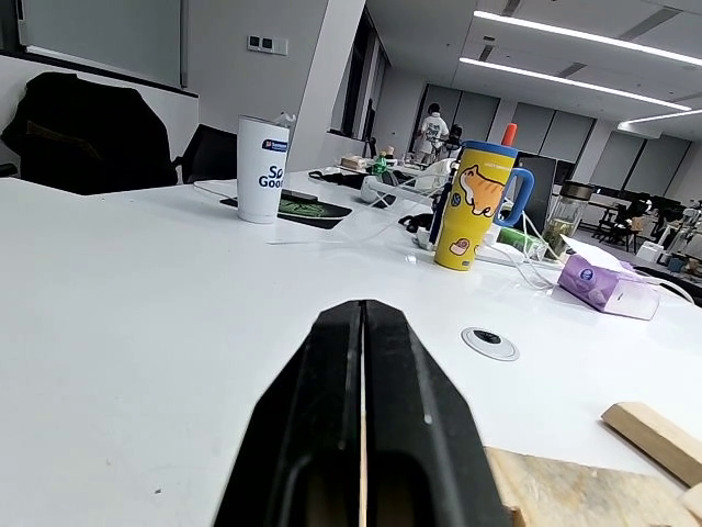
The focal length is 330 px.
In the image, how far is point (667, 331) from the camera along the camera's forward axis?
52.2 cm

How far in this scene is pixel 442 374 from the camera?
68 millimetres

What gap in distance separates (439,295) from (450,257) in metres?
0.16

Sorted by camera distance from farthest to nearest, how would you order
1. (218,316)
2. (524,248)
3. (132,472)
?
1. (524,248)
2. (218,316)
3. (132,472)

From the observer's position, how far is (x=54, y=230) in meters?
0.39

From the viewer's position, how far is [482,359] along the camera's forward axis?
1.045ft

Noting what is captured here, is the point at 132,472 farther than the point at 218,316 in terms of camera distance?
No

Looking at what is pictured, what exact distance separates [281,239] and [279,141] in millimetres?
168

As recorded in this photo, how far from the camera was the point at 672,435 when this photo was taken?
0.23m

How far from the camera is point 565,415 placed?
0.871 feet

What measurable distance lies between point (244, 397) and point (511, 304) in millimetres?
401

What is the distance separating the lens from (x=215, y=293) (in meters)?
0.33

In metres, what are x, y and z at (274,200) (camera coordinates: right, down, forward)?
(-0.151, -0.158, 0.601)

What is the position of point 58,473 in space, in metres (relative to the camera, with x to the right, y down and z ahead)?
(-0.136, 0.084, 0.149)

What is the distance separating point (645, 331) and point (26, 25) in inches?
89.76

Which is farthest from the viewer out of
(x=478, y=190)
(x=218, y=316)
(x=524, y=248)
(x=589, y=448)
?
(x=524, y=248)

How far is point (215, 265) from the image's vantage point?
39.2 centimetres

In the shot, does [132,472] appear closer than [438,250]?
Yes

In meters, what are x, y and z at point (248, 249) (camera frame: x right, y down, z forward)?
(-0.153, -0.052, 0.461)

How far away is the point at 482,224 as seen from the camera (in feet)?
1.83

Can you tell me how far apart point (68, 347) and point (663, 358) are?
0.61 metres

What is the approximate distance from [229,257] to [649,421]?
441 millimetres

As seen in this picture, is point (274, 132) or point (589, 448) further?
point (274, 132)
